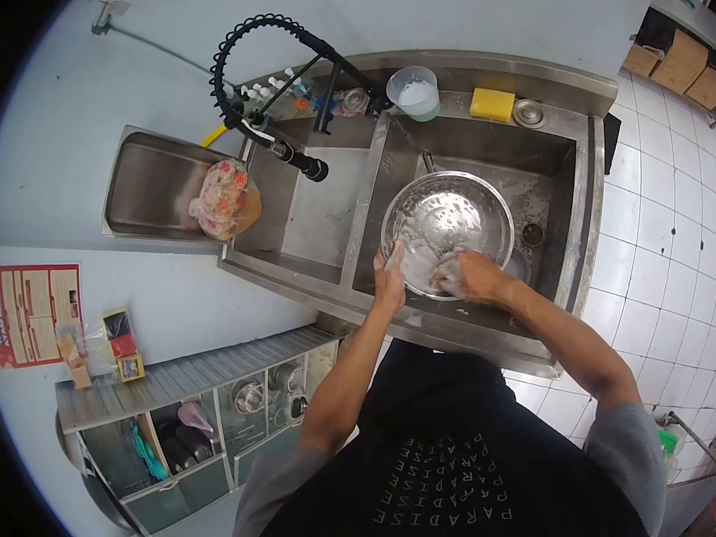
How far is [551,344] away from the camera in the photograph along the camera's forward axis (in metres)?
0.326

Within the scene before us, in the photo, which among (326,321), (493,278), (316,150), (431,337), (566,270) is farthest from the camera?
(326,321)

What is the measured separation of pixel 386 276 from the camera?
1.551 ft

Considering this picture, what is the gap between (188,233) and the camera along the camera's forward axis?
0.950 meters

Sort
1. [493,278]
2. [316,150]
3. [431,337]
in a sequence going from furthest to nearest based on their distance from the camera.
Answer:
1. [316,150]
2. [431,337]
3. [493,278]

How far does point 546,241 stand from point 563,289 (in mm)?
309

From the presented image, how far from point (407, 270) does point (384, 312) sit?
10.2 cm

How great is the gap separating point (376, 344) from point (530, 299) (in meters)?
0.271

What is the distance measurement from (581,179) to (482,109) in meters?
0.300

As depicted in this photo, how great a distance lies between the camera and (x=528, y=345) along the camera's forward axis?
52.8 cm

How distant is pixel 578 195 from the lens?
1.530 ft

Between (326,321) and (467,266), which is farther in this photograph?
(326,321)

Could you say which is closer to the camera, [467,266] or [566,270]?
[467,266]

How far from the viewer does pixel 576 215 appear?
47.2 cm

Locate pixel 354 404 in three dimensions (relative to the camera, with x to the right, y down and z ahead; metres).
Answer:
(-0.012, 0.229, 0.425)

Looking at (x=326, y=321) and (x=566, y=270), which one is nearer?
(x=566, y=270)

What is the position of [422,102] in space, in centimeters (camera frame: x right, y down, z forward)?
(14.9, -41.7, 58.5)

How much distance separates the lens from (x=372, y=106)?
611 mm

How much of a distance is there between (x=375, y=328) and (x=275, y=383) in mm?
1191

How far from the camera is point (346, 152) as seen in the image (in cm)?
108.9

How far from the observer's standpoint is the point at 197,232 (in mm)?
967

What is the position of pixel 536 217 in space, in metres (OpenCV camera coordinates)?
(0.591, -0.173, 0.766)

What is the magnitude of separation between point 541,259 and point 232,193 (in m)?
1.083
